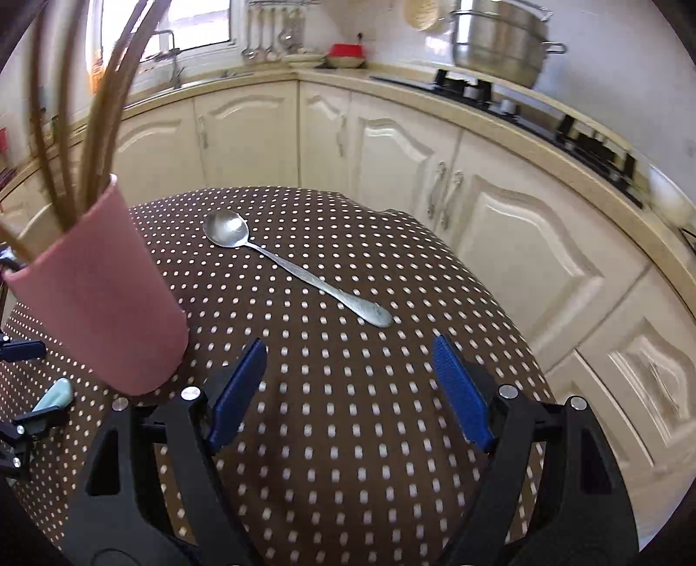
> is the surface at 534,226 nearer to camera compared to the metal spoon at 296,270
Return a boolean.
False
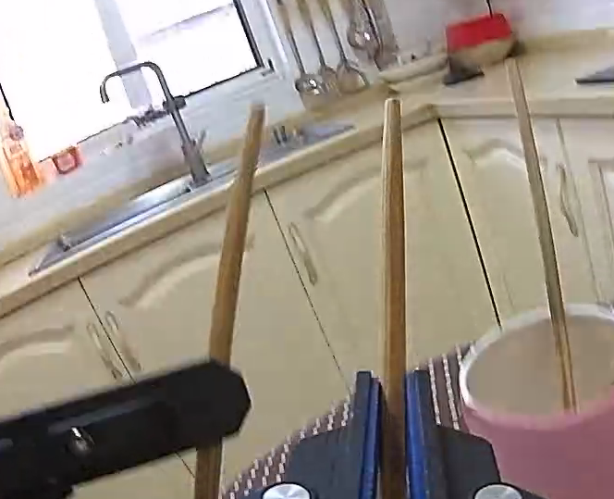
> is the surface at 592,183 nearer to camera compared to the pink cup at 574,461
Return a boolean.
False
